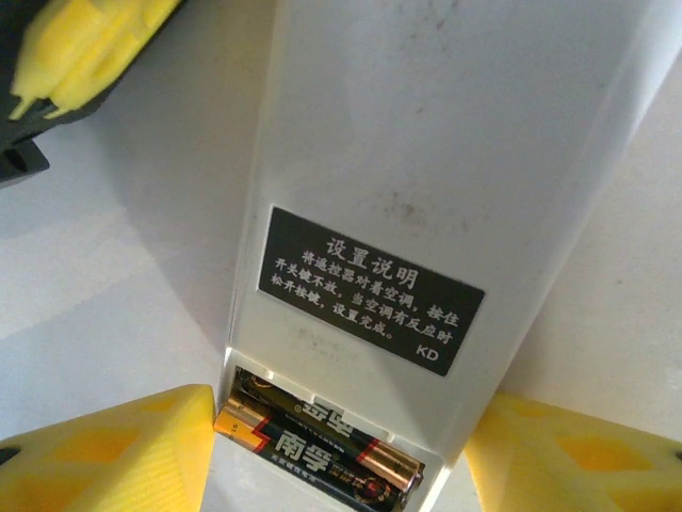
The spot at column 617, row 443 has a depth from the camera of 68 mm.
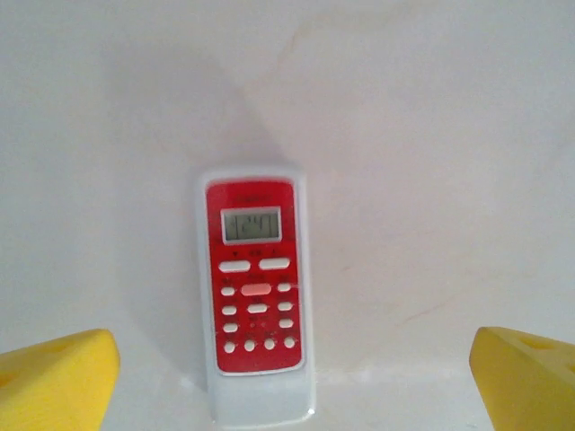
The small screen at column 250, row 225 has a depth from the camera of 165 mm.
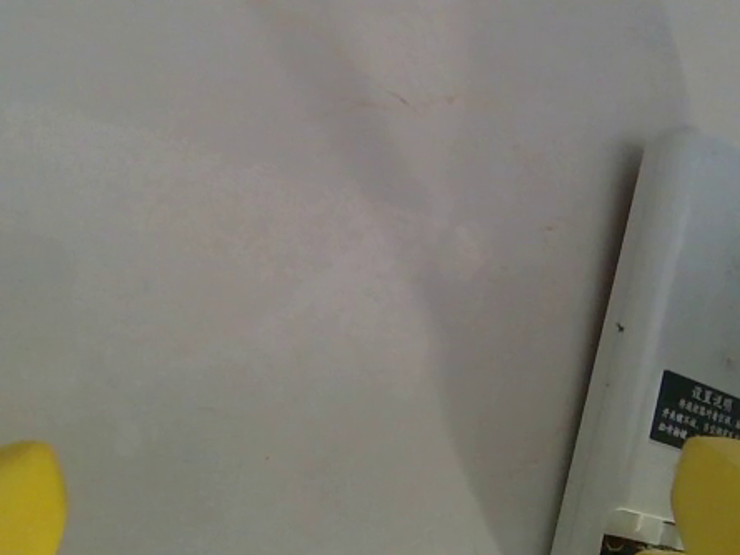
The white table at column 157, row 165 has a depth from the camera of 117 mm.
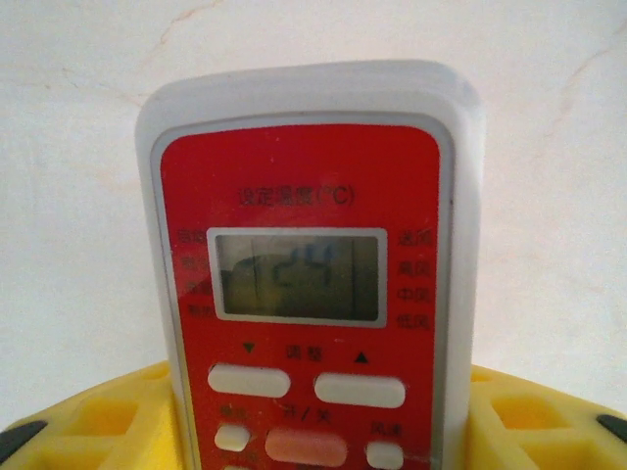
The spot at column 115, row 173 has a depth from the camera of 141 mm.
